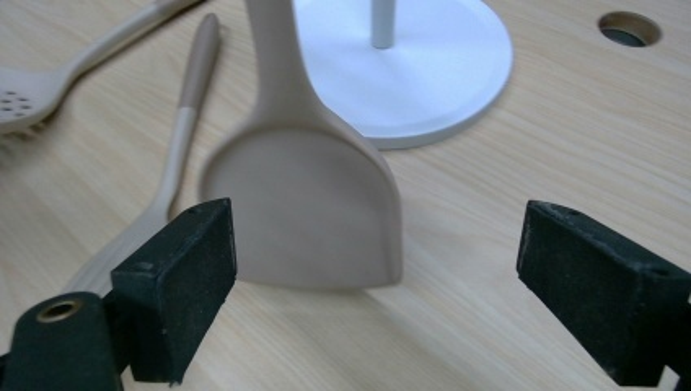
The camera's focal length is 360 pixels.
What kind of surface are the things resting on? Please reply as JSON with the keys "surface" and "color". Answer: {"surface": "wood-grain tabletop", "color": "light beige"}
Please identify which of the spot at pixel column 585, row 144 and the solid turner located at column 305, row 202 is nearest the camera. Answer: the solid turner located at column 305, row 202
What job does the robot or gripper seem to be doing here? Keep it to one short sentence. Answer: It seems to be handling kitchen utensils near a white stand.
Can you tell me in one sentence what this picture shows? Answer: Two dark gripper fingers reach over a light wood-grain table with beige kitchen utensils, including a broad spatula, beside a round white base with a post.
